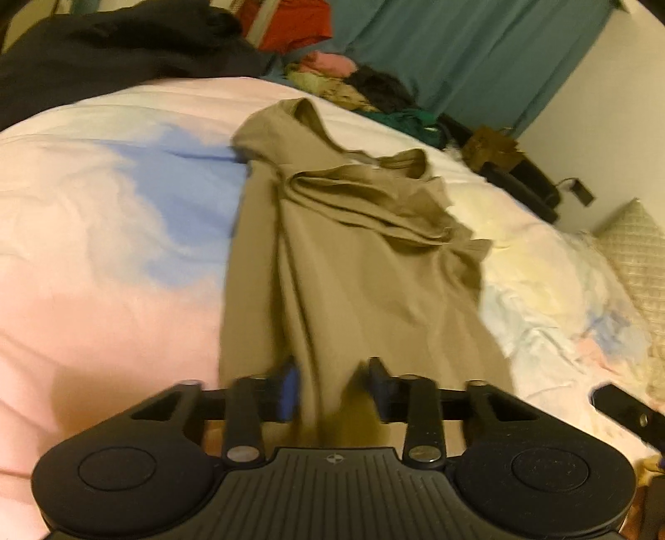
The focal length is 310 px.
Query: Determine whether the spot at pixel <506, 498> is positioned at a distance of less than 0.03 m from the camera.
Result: no
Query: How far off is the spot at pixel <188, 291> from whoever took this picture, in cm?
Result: 17.6 cm
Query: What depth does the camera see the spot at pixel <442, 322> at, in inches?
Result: 8.3 in
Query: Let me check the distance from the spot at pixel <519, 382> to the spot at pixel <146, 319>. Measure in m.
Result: 0.340 m
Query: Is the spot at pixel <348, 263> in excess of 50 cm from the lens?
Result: no
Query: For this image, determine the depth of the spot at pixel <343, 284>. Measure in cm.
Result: 18.9 cm
